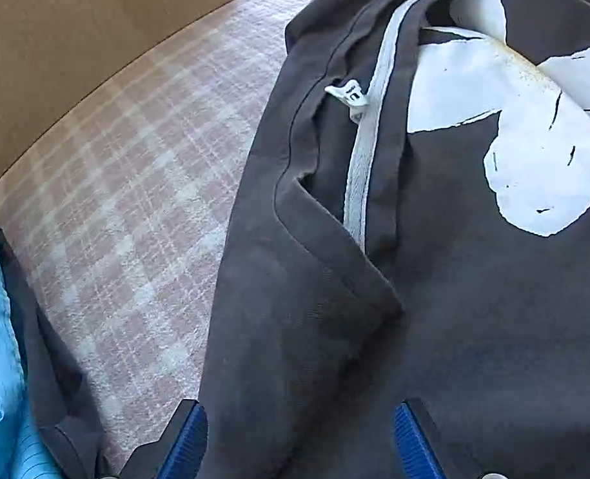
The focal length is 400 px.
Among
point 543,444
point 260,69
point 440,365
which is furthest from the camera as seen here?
point 260,69

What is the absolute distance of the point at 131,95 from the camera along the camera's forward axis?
24.0cm

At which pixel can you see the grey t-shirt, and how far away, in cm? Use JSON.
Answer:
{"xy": [501, 316], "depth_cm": 10.8}

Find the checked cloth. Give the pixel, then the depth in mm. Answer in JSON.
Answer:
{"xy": [127, 200], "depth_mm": 186}

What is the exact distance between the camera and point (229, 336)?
0.403 feet

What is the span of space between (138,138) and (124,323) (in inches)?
4.34

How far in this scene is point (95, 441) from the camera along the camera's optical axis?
12.8 centimetres

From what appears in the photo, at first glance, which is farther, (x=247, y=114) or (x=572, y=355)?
(x=247, y=114)

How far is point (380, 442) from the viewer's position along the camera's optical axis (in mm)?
104

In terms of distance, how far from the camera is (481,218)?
0.126 meters

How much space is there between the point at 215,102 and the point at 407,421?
0.597 feet

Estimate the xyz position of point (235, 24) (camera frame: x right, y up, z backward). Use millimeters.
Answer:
(-42, 154, -252)

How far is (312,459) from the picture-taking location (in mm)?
108

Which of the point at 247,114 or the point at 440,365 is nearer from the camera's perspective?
the point at 440,365

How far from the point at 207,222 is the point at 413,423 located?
11.4 centimetres

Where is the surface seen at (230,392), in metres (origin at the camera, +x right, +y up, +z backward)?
(-0.020, -0.047, -0.115)

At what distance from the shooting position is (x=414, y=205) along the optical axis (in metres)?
0.138

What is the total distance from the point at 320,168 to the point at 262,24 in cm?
15.3

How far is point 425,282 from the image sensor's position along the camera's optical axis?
0.124 meters
